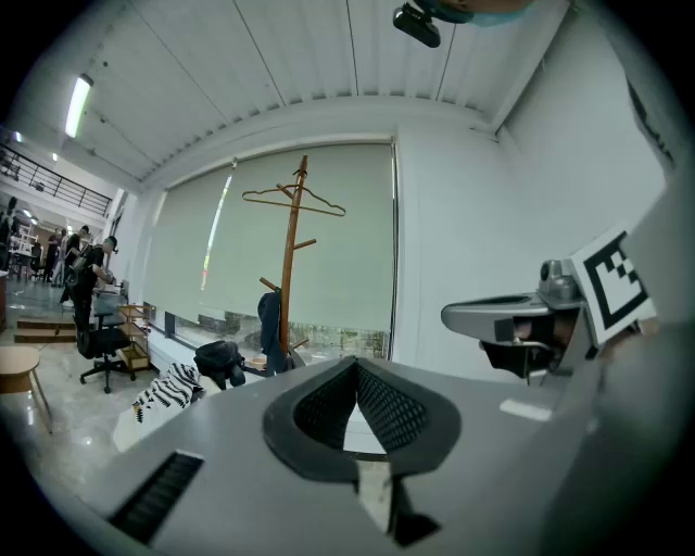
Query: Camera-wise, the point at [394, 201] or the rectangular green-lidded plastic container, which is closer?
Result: Not in this picture.
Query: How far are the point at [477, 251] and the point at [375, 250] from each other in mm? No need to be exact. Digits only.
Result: 678
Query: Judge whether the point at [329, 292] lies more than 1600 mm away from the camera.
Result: No.
